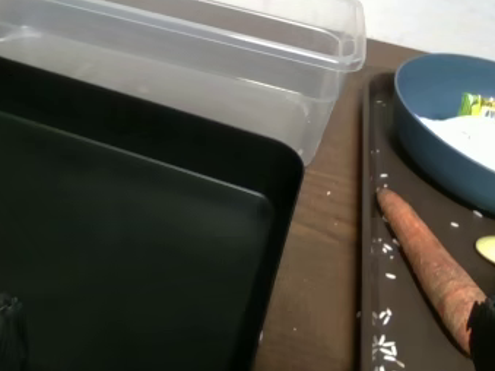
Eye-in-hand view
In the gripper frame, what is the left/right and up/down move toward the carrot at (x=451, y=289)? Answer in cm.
It's 11cm right and 11cm down.
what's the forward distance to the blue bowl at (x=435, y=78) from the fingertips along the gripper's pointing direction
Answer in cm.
36cm in the pointing direction.
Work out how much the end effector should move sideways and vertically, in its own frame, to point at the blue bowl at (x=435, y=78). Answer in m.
Move 0.17m right and 0.06m down.
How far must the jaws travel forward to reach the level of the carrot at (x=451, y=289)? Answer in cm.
That'd be 13cm.
